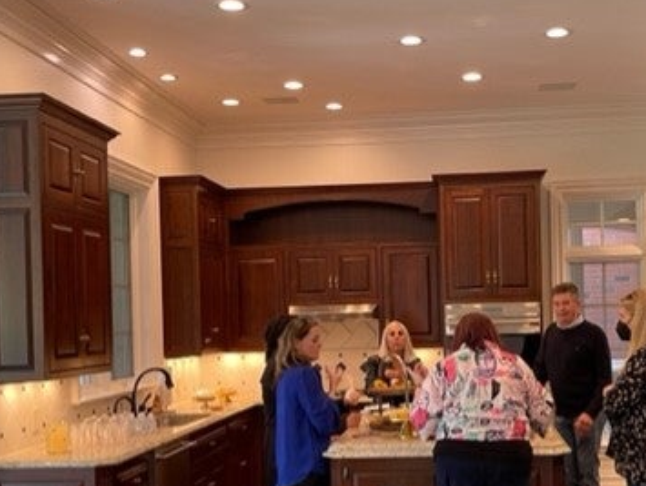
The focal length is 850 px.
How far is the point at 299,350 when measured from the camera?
13.5 feet

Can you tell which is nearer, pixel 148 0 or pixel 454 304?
pixel 148 0

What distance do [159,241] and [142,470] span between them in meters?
2.45

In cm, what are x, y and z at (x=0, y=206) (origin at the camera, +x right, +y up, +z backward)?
(-150, 16, -417)

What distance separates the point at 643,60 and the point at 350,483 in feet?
11.6

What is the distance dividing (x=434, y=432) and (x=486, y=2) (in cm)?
239

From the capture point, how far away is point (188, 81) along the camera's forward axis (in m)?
6.05

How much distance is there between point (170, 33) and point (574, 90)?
301cm

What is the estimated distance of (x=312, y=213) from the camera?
290 inches

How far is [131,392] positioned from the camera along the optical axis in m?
5.71

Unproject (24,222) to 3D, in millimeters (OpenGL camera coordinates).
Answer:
(-1382, 85, -4137)

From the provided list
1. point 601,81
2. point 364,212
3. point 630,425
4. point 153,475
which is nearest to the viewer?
point 630,425

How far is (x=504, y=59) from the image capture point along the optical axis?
5583mm

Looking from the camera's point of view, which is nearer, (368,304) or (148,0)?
(148,0)

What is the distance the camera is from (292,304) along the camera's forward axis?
7.04 metres

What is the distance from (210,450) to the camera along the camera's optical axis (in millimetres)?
5415

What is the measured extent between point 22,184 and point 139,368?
223cm

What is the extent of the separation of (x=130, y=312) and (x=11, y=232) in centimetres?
203

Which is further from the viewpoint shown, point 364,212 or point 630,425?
point 364,212

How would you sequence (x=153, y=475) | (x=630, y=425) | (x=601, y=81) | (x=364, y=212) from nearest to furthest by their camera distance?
(x=630, y=425) < (x=153, y=475) < (x=601, y=81) < (x=364, y=212)

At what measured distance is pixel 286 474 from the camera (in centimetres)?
407

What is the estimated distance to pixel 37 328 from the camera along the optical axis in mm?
4081

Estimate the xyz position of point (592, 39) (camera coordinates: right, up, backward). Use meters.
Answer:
(1.65, 1.24, -5.20)
